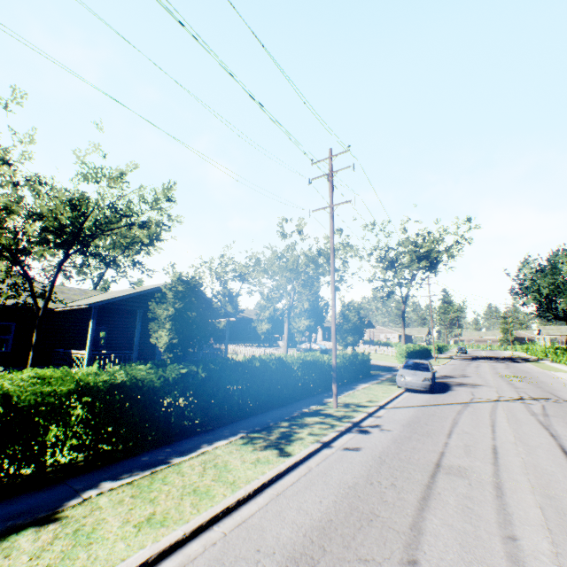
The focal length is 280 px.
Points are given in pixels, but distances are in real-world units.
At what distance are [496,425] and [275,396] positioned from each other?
314 inches

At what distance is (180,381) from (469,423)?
1001 centimetres

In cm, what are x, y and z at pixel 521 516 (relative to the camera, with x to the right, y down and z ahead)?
(400, 391, 477)

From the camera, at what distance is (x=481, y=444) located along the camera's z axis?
8.07m

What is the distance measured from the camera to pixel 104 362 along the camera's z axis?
19.9 metres

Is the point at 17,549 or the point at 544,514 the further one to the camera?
the point at 544,514

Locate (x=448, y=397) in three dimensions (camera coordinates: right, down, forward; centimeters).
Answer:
(858, 591, 1473)

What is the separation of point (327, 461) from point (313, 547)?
298 centimetres

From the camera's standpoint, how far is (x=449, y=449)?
7656mm

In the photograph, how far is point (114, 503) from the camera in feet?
15.8

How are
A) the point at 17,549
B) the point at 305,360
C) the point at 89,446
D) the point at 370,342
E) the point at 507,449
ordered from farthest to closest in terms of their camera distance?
the point at 370,342
the point at 305,360
the point at 507,449
the point at 89,446
the point at 17,549

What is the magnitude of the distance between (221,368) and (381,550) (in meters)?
6.78

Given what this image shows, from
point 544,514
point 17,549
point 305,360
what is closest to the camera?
point 17,549

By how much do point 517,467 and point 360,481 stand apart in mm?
3952

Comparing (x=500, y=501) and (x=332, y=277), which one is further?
(x=332, y=277)

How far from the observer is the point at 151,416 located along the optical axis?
7477 mm

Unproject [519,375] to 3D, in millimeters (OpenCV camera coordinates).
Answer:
(20612, 8005, 24750)

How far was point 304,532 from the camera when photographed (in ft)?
14.1

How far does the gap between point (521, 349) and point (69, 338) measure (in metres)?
101

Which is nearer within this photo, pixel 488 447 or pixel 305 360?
pixel 488 447

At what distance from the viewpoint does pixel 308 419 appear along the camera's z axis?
9961 mm

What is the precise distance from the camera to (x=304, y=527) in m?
4.43

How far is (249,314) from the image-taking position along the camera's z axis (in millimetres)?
46125
